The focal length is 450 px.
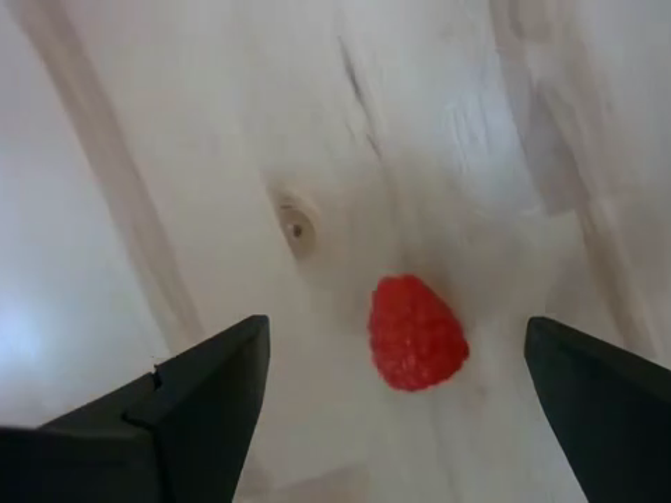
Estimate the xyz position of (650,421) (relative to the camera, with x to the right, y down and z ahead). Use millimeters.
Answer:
(47, 26, 65)

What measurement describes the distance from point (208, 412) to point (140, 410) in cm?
1.3

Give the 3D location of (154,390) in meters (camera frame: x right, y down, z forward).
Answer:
(-0.027, 0.021, 0.070)

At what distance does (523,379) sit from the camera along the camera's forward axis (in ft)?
0.449

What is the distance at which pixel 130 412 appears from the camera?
63 millimetres

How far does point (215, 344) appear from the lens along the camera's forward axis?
8.8 centimetres

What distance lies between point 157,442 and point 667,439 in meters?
0.071

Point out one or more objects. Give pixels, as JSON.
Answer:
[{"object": "red raspberry", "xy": [417, 333]}]

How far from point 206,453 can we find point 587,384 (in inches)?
2.67

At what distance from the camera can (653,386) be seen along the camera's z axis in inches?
2.63

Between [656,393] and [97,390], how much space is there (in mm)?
173

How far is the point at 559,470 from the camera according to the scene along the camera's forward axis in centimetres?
13.8

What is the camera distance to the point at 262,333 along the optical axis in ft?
0.328

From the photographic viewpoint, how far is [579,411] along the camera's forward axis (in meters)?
0.083

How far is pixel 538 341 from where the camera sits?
0.098 m
